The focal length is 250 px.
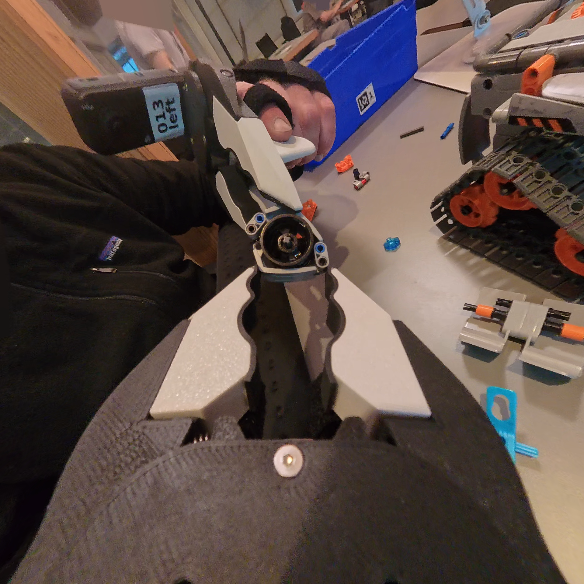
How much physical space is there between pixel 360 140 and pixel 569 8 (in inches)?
12.09

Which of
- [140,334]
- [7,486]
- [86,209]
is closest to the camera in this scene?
[7,486]

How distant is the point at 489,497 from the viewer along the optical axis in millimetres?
48

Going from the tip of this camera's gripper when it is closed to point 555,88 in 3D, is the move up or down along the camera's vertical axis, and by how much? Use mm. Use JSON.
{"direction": "up", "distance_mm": 77}

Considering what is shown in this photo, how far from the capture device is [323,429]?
17.8cm

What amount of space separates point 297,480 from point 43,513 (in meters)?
0.29

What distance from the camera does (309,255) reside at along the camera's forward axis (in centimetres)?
14.1

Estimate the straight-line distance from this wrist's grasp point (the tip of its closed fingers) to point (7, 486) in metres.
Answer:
0.28

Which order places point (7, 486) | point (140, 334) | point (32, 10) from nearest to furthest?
point (7, 486), point (140, 334), point (32, 10)

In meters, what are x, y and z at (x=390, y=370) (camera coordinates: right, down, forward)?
(0.029, 0.024, 0.073)

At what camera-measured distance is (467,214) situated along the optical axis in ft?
0.65

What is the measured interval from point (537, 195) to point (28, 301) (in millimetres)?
389

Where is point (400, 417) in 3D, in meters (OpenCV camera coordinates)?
(0.027, 0.032, 0.062)

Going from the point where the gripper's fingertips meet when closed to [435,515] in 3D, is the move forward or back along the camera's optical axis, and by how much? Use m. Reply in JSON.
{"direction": "back", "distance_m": 0.110}

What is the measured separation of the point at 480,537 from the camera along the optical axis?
0.04 metres

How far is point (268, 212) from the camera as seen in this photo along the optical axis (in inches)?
5.79

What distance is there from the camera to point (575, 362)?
0.13 metres

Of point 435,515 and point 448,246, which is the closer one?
point 435,515

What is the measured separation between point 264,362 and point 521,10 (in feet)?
2.10

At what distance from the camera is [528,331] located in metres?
0.14

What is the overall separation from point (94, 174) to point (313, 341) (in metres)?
0.37

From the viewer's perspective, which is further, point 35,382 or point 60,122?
point 60,122

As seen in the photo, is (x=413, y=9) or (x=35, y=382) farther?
(x=413, y=9)

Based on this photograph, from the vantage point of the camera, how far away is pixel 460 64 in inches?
15.11

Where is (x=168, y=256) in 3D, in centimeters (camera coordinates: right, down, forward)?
(-18.0, -5.1, 35.7)

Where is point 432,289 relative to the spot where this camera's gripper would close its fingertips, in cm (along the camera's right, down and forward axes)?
(11.6, 1.3, 5.0)

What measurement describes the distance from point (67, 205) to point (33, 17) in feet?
2.03
